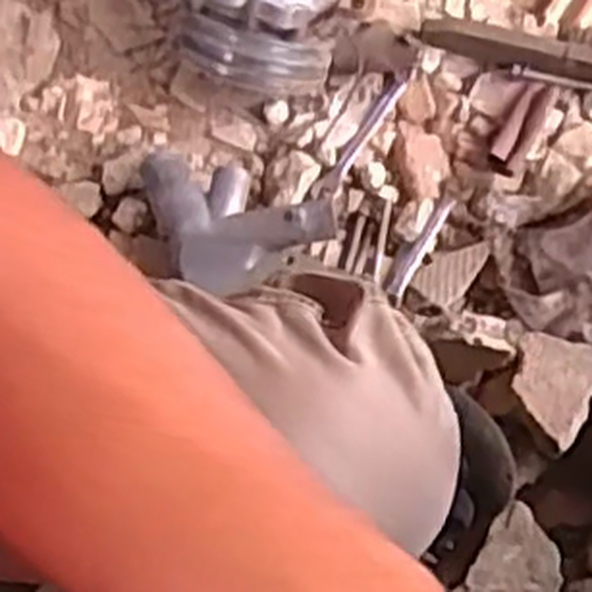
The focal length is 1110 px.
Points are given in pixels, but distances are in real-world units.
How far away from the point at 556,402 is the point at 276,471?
568 millimetres

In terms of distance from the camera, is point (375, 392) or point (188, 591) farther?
point (375, 392)

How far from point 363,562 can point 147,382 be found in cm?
7.2

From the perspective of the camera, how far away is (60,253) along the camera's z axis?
30.2cm

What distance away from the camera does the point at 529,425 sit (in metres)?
0.81

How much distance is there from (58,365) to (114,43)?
0.78m

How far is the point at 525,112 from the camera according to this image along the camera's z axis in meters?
0.96

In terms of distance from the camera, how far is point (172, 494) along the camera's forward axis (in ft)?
0.88

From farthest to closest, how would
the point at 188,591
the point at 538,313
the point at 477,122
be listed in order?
the point at 477,122, the point at 538,313, the point at 188,591

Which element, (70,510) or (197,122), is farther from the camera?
(197,122)

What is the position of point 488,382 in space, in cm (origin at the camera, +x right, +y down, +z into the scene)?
(14.8, 6.7, 84.7)

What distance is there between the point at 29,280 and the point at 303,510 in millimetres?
96

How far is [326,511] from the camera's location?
269 mm

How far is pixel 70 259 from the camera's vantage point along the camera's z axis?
0.30 m

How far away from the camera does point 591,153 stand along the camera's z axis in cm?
95.3

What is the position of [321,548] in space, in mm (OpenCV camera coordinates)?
(6, 60, 261)

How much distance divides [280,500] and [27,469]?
2.62 inches

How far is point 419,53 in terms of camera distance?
3.254 feet

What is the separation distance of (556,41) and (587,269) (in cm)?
23.0

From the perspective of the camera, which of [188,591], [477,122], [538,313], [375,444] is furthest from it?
[477,122]

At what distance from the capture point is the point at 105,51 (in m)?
1.02

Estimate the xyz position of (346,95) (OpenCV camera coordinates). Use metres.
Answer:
(0.045, -0.179, 1.001)

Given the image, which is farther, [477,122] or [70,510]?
[477,122]
